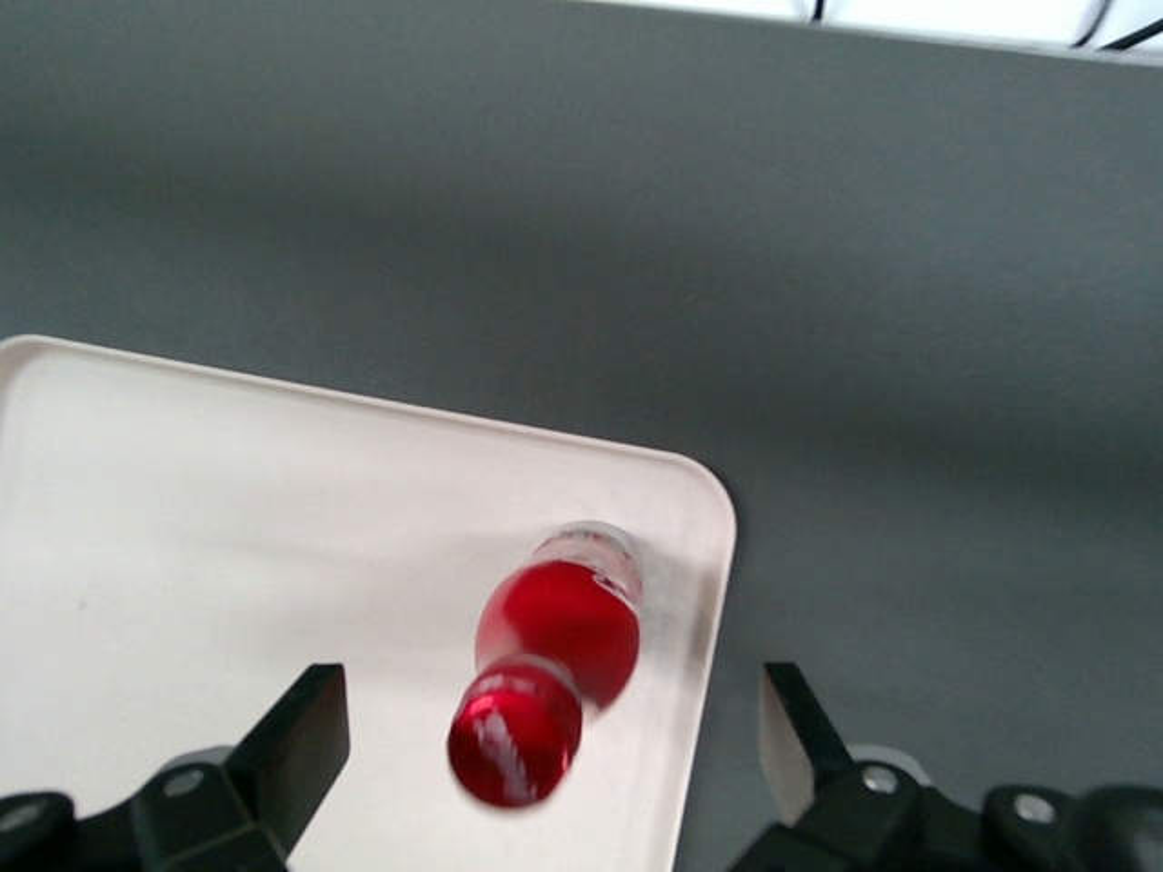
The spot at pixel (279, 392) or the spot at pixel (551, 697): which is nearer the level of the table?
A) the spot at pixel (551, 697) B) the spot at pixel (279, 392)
B
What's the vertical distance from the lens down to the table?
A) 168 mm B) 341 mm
B
